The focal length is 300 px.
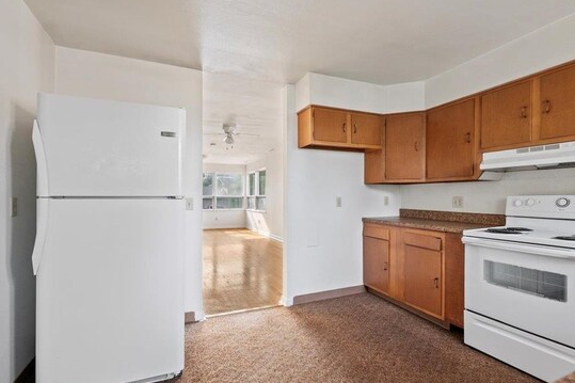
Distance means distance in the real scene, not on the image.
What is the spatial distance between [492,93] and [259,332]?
2.85 metres

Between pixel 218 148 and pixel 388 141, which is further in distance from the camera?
pixel 218 148

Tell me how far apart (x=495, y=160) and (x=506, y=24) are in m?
1.00

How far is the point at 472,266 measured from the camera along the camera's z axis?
7.63 feet

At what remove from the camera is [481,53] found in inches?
107

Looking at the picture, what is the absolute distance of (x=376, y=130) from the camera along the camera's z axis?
341cm

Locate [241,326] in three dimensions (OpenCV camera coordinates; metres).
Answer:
(-0.41, 1.22, 2.67)

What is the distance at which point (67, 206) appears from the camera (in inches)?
65.7

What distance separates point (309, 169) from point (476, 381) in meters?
2.27

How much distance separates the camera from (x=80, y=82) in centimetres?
257

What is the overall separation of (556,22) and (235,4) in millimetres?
2250

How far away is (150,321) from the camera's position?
5.98ft

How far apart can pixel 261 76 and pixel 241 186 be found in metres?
7.64

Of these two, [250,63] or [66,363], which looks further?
[250,63]

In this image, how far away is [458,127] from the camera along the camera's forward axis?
2924mm

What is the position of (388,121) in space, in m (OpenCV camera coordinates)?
(1.13, -0.78, 3.43)

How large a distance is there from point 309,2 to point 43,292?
233 cm

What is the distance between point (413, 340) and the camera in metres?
2.43

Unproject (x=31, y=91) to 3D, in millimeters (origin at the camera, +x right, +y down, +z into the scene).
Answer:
(-1729, -674, 2026)

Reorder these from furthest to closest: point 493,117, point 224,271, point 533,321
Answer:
1. point 224,271
2. point 493,117
3. point 533,321

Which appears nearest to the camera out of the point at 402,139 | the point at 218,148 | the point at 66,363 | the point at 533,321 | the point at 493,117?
the point at 66,363

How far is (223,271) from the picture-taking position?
14.8 feet

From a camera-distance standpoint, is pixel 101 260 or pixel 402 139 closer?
pixel 101 260
